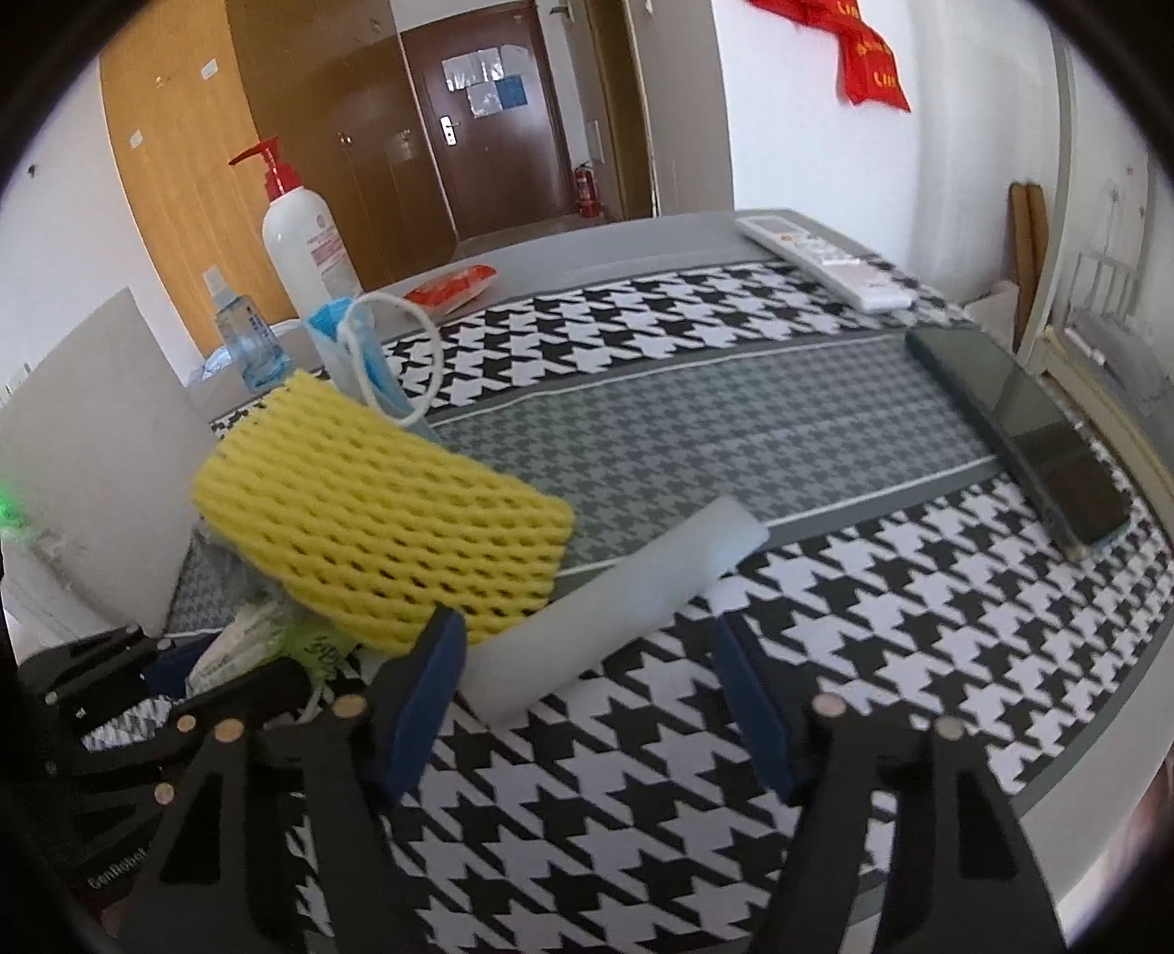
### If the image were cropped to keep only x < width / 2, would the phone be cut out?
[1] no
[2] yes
2

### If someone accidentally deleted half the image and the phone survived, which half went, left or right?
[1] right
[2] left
2

